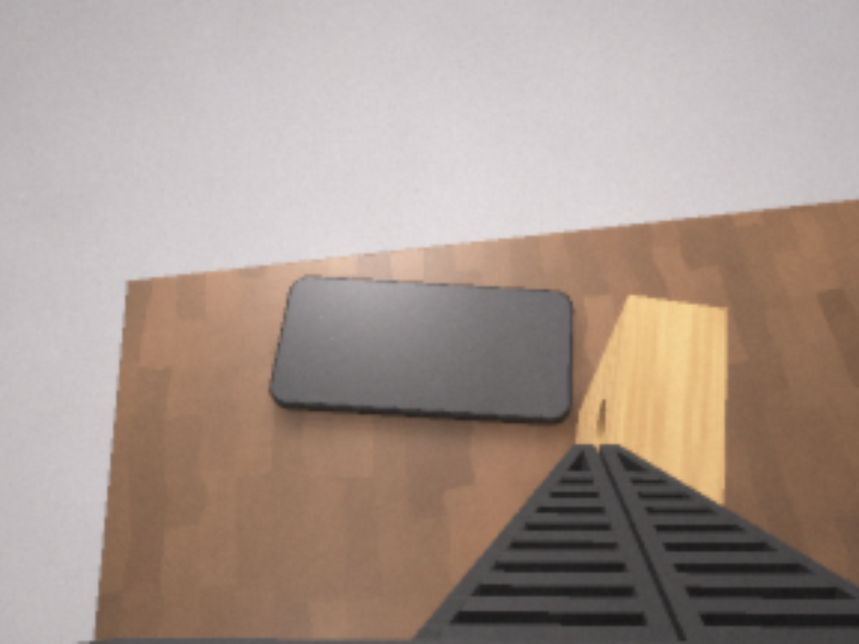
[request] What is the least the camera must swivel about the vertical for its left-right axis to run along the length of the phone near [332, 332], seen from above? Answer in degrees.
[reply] approximately 6 deg
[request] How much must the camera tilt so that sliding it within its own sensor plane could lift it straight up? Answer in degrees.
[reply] approximately 65 deg
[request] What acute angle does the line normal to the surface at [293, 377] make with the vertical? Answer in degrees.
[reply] approximately 0 deg
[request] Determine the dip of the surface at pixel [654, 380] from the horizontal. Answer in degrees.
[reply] approximately 0 deg
